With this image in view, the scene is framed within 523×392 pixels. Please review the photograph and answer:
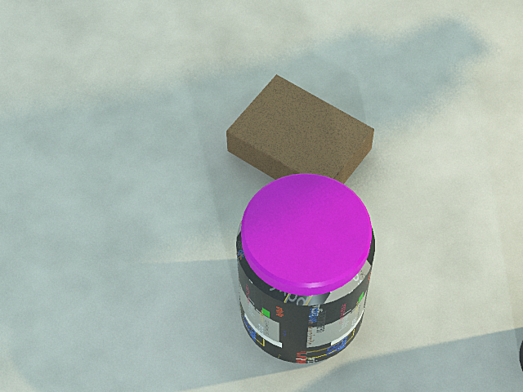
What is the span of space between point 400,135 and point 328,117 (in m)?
0.066

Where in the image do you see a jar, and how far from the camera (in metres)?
(304, 267), 0.624 metres

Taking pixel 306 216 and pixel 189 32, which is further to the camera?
pixel 189 32

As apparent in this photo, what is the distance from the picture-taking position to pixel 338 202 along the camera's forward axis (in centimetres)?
64.8

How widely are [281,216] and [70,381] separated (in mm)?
201

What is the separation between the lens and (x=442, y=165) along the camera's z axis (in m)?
0.806

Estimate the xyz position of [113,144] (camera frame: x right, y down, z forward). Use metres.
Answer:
(-0.119, -0.041, 0.819)

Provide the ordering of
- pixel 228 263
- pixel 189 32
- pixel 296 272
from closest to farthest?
pixel 296 272, pixel 228 263, pixel 189 32

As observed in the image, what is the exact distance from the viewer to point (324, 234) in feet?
2.087

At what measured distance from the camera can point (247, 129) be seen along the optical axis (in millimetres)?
790

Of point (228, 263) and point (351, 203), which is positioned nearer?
point (351, 203)

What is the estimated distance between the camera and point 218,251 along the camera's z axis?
0.768 m

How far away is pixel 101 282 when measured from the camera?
756 mm

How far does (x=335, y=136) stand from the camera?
78.5cm

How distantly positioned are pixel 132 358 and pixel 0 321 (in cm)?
10.2

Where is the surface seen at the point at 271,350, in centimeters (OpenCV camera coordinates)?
(0.7, 10.8, 71.0)

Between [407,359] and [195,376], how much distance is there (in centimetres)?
15.0

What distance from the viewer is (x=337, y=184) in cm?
65.5
